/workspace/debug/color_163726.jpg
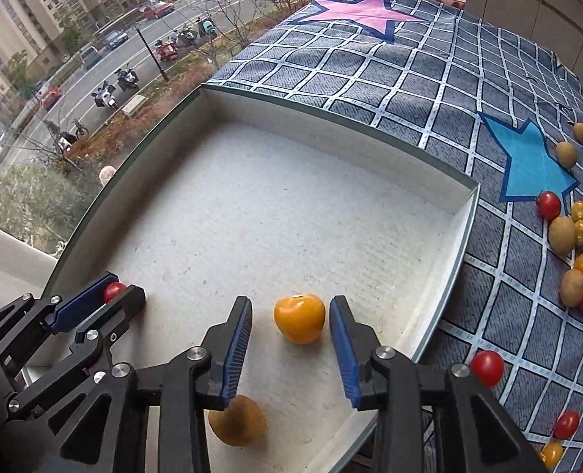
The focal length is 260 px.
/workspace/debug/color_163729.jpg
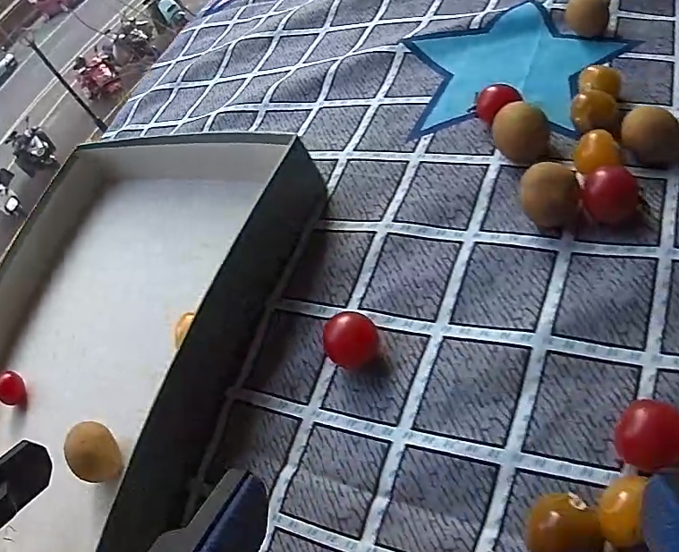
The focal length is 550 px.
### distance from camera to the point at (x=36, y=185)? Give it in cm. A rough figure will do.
298 cm

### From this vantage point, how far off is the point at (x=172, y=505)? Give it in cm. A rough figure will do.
21 cm

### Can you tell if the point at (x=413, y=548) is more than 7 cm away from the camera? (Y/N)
Y

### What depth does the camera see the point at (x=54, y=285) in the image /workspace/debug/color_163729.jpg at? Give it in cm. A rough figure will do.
34 cm

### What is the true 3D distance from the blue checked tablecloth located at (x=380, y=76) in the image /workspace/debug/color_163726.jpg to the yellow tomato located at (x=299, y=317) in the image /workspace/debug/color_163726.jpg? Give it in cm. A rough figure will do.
22 cm

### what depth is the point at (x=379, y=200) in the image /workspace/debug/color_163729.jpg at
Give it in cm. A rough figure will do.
25 cm

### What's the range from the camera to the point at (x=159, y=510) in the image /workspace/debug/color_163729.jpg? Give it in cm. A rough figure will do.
20 cm

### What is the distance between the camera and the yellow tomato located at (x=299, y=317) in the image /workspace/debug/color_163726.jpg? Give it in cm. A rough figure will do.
11 cm

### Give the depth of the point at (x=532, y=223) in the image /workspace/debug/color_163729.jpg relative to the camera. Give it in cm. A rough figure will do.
21 cm

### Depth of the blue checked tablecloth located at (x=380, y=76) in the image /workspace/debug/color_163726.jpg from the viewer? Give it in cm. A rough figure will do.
20 cm

